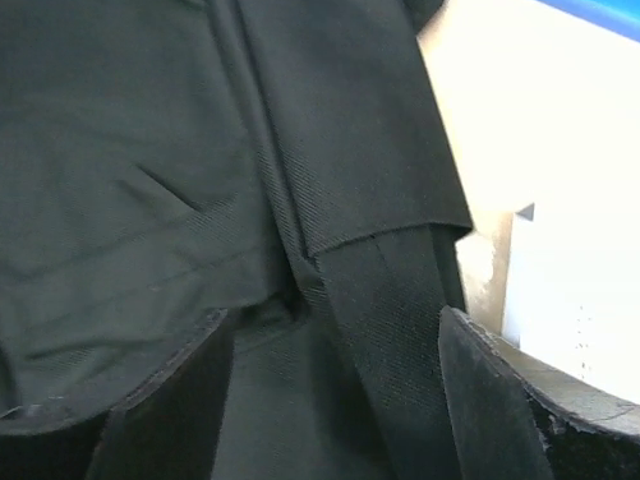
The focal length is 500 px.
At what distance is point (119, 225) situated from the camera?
0.205 meters

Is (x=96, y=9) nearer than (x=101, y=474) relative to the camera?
No

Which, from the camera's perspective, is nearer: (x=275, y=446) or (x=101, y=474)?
(x=101, y=474)

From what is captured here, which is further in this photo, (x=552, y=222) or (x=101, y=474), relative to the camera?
(x=552, y=222)

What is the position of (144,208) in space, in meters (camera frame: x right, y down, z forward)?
(-0.070, -0.012, 0.205)

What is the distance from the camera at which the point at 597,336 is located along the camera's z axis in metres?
0.198

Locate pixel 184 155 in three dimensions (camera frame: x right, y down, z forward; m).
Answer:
(-0.054, -0.034, 0.206)

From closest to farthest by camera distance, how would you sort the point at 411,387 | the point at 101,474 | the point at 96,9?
the point at 101,474, the point at 411,387, the point at 96,9

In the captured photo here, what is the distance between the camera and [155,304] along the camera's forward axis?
7.69 inches

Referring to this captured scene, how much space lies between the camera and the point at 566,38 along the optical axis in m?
0.211

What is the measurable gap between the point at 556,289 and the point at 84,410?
0.185 meters

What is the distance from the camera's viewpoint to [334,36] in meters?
0.195

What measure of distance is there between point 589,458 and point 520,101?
0.605 feet

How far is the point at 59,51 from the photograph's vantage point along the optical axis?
216 millimetres

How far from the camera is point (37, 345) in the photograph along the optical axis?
0.199 m

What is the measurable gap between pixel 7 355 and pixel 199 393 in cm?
13.5

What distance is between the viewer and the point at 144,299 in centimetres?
19.6

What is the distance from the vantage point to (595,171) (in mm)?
205

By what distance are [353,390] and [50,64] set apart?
0.184 meters

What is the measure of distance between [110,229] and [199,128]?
0.054 m

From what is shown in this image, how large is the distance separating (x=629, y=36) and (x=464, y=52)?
2.64 inches

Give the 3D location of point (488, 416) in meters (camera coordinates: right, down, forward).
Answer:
(0.034, 0.035, 0.098)

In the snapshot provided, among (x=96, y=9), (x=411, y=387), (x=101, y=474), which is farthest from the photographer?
(x=96, y=9)
